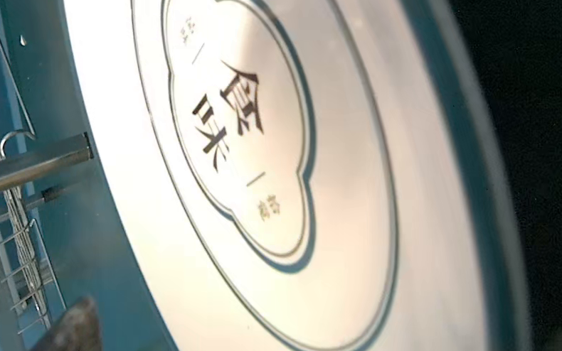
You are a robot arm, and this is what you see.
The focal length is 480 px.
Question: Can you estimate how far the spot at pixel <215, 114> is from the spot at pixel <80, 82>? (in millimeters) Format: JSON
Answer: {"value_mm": 91}

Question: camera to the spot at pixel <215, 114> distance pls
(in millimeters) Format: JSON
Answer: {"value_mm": 150}

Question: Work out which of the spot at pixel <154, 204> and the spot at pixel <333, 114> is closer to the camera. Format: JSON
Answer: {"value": "spot at pixel <333, 114>"}

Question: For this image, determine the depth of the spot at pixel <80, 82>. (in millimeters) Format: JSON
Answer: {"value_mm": 206}

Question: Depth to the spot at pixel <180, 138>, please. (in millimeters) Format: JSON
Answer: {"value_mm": 179}

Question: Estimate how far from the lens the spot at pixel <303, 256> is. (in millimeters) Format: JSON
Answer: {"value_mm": 135}

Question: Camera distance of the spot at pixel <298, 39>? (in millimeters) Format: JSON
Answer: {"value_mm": 100}

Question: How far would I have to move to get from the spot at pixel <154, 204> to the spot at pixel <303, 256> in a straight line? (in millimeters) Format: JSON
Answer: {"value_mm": 95}

